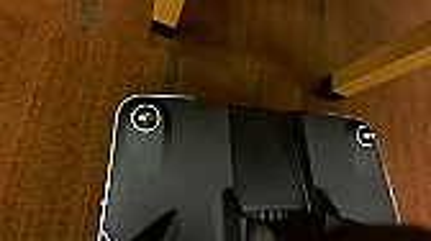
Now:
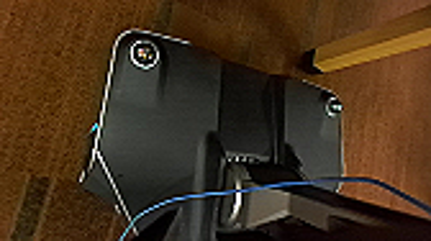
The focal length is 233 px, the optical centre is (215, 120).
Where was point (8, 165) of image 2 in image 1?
out of view
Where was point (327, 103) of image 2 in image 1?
[356, 133]
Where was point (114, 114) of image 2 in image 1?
[119, 185]
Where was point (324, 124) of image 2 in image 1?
[358, 157]
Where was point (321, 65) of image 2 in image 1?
[343, 89]
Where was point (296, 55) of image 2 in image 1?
[312, 83]
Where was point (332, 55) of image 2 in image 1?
[351, 78]
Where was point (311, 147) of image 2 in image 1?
[349, 187]
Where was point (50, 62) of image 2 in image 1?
[67, 135]
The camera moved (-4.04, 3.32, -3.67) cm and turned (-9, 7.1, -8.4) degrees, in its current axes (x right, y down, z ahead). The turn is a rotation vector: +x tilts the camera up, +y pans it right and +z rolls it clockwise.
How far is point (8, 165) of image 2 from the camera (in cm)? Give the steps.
Same point in image 1: out of view, so can't triangulate
Estimated depth ≈ 59.9 cm
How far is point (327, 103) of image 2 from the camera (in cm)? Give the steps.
Same point in image 1: (356, 133)
Lens distortion: small
With the camera's turn undone = (356, 133) rotated by (9, -7.1, 8.4) degrees = (318, 114)
Shift in y = 114 - 103 = 11 px
Pixels from centre = 114 - 120 = -6 px
Depth = (focal length * move down - pixels from centre * move ahead) / shift = (233 * 3.32 - (-6) * (-3.67)) / 11 = (773.56 - 22.02) / 11 = 751.54 / 11 = 68.3 cm
